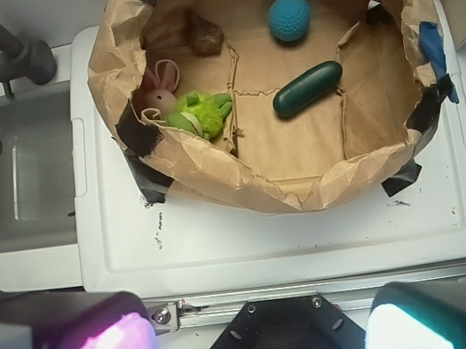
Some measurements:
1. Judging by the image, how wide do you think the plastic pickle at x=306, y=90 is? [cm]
2.8 centimetres
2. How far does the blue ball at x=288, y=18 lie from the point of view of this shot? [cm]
26.8 centimetres
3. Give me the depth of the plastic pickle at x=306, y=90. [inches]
10.7 inches
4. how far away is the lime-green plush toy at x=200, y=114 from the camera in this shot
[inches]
10.0 inches
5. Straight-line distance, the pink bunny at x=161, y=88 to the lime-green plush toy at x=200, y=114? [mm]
60 millimetres
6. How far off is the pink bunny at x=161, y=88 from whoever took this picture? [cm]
28.1 centimetres
